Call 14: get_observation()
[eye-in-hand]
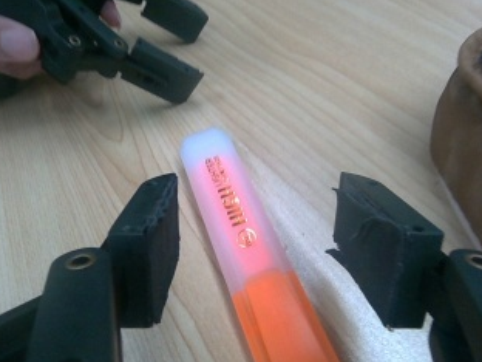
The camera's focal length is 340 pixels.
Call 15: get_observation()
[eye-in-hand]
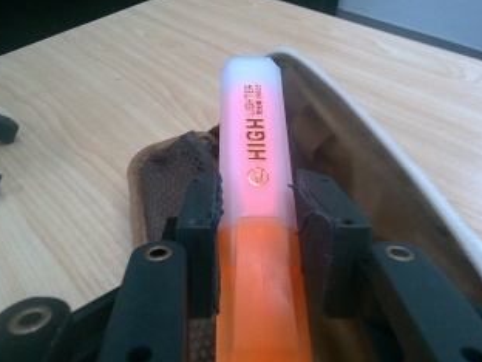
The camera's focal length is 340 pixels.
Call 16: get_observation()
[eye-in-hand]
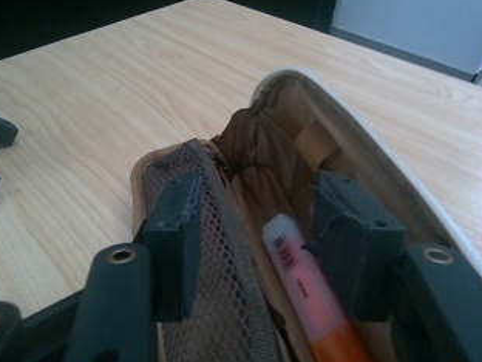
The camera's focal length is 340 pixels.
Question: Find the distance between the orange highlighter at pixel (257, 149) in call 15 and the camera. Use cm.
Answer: 11.0 centimeters.

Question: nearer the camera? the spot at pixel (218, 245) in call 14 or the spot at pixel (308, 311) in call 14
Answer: The spot at pixel (308, 311) in call 14.

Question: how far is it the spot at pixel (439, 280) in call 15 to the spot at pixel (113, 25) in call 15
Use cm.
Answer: 53.4 centimeters.

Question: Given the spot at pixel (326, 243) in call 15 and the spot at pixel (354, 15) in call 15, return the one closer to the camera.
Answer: The spot at pixel (326, 243) in call 15.

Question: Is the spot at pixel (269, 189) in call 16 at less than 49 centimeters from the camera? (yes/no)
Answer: Yes.

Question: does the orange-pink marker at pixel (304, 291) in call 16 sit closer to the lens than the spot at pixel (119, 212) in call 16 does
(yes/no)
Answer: Yes.

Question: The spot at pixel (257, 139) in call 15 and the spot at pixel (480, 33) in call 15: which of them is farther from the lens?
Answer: The spot at pixel (480, 33) in call 15.

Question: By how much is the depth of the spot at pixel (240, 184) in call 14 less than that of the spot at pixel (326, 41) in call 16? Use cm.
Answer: 33.3 centimeters.

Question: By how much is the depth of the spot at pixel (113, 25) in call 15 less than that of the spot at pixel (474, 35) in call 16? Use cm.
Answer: 96.9 centimeters.

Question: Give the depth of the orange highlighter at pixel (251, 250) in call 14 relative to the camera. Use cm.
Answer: 12.3 centimeters.

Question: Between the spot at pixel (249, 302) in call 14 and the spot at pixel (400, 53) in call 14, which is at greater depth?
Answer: The spot at pixel (400, 53) in call 14.

